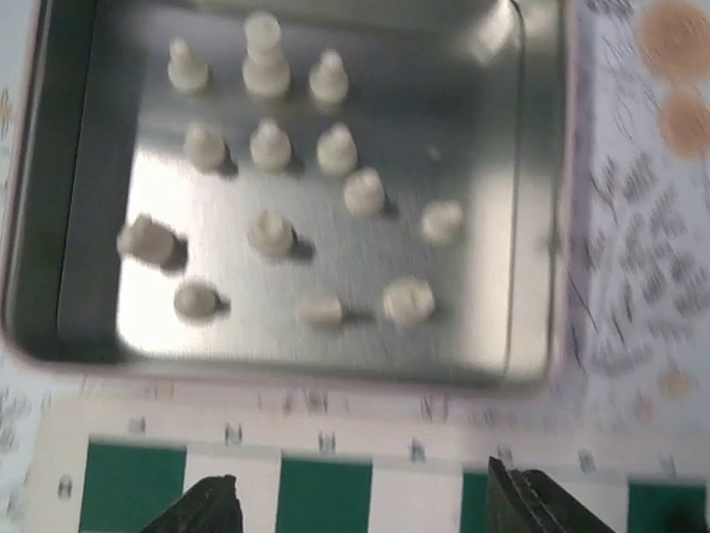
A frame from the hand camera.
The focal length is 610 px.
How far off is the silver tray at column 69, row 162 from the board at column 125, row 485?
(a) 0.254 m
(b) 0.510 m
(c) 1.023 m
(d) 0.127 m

(d) 0.127 m

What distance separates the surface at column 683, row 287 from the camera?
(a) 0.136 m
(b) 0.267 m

(b) 0.267 m

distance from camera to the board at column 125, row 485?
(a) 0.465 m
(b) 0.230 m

(b) 0.230 m

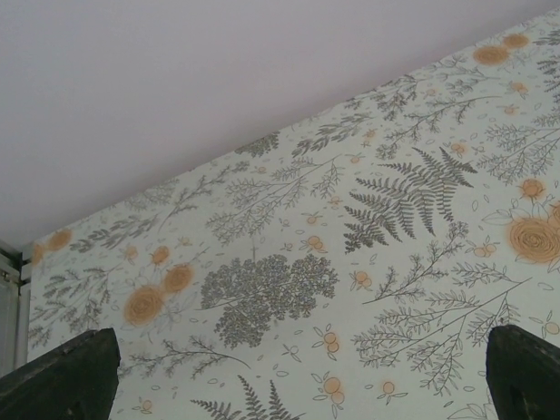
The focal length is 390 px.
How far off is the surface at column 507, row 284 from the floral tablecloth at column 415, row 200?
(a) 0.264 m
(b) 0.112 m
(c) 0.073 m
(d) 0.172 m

(b) 0.112 m

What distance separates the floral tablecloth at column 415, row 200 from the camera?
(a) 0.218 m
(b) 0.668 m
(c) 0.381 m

(c) 0.381 m

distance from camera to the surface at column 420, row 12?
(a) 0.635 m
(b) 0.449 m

(b) 0.449 m

